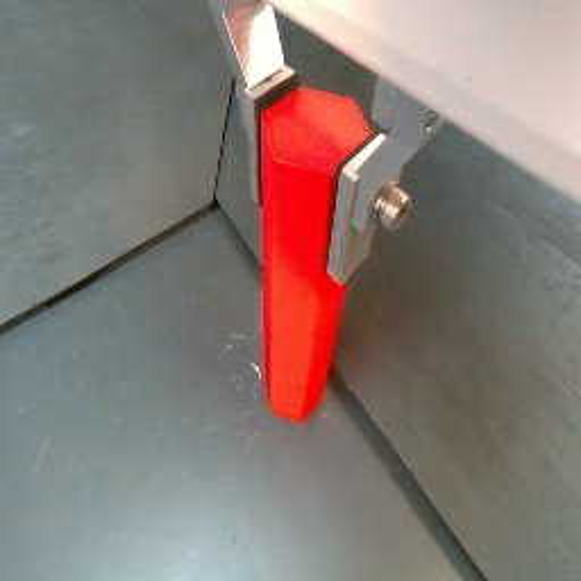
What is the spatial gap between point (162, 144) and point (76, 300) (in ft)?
0.395

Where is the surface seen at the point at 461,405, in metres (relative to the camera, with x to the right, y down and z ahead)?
(0.097, 0.046, 0.192)

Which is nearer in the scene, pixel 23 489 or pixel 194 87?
pixel 23 489

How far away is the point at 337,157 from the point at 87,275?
0.244 m

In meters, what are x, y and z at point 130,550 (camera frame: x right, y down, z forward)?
(-0.085, 0.108, 0.196)

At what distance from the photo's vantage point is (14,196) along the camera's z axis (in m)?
0.262

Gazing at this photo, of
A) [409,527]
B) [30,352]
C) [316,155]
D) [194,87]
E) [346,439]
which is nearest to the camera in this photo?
[316,155]

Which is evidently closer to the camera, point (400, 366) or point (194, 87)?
point (400, 366)

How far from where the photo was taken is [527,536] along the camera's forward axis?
6.70 inches

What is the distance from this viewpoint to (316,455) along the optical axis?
22.1 centimetres

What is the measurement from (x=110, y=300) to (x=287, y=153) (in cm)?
21.7

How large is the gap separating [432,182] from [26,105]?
291 millimetres

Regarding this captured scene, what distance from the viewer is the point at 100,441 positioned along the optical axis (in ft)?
0.743

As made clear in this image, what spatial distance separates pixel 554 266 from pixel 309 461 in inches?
6.07

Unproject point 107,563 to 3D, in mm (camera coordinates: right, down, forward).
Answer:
(-97, 112, 193)

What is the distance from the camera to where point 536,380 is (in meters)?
0.174

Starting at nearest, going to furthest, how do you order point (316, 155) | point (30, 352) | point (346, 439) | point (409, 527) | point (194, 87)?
point (316, 155) → point (409, 527) → point (346, 439) → point (30, 352) → point (194, 87)

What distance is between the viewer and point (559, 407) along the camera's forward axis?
0.551 ft

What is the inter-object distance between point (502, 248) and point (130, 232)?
0.270m

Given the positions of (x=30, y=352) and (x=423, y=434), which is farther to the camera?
(x=30, y=352)

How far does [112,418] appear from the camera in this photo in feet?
0.769

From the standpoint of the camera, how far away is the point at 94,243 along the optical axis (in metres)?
0.287

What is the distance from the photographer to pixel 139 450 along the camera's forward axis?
22.4 cm
